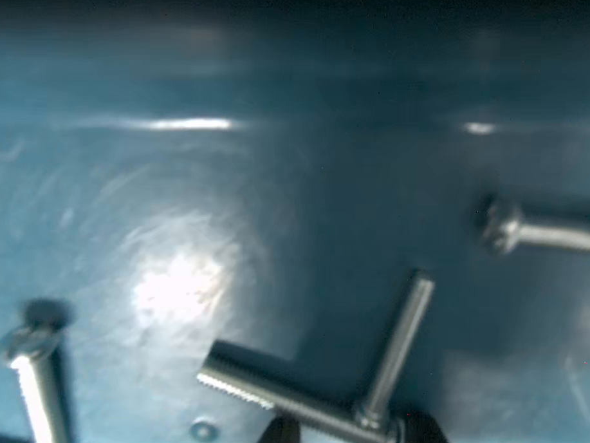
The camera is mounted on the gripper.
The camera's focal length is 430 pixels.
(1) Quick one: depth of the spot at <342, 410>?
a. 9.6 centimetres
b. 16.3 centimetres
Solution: a.
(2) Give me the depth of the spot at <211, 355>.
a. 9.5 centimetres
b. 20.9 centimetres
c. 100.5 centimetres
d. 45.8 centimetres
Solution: a.
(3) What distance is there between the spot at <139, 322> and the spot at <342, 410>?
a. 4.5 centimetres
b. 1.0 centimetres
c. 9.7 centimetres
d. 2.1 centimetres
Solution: a.
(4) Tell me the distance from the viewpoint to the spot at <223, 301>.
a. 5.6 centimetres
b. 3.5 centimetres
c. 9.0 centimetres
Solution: c.
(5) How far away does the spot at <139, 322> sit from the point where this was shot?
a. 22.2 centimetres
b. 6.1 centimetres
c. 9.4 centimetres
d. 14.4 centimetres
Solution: c.
